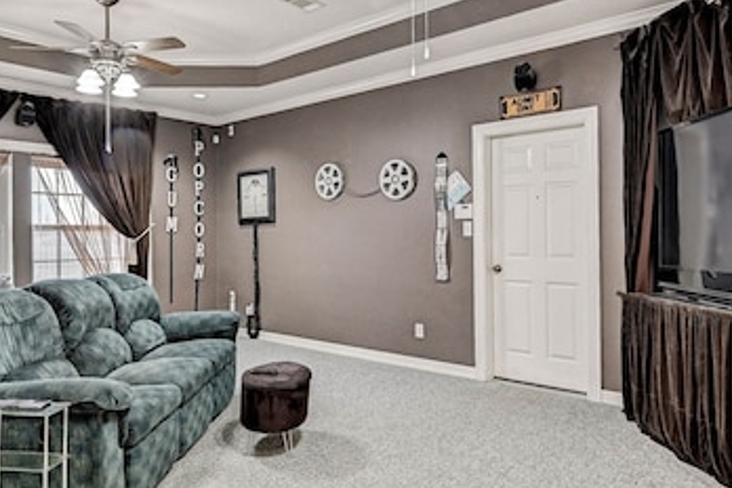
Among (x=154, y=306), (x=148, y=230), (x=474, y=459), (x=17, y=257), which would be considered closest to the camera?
(x=474, y=459)

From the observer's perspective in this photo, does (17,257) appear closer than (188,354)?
No

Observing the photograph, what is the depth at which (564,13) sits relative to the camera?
425cm

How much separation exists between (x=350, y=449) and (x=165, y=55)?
4071 millimetres

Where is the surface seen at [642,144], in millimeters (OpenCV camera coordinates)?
(1788, -664, 4203)

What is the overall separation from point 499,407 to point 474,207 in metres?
1.64

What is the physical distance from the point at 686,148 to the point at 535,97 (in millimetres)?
1307

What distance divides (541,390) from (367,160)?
2.58 m

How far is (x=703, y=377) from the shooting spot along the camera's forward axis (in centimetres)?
338

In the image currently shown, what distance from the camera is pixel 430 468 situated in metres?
3.26

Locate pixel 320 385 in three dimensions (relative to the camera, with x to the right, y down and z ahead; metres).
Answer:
(-0.39, 1.15, 4.80)

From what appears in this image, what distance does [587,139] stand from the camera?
4.61 m

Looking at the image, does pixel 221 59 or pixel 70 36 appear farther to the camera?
pixel 221 59

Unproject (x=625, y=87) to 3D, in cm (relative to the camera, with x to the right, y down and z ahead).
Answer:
(174, -108, 435)

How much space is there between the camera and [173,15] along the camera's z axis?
4.49 metres

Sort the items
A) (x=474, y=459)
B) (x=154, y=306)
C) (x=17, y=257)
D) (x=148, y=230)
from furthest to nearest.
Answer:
(x=148, y=230), (x=17, y=257), (x=154, y=306), (x=474, y=459)

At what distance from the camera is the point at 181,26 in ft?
15.5

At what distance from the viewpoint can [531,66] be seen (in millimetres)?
4837

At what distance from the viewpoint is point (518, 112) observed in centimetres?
490

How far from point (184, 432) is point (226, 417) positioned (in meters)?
0.83

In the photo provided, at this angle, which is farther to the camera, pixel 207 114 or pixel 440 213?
pixel 207 114

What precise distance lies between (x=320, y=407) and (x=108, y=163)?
353 centimetres
